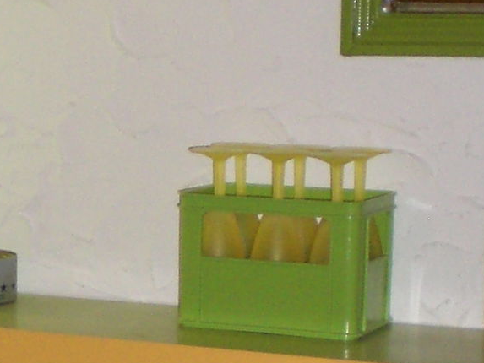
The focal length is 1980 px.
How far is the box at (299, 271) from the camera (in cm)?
192.1
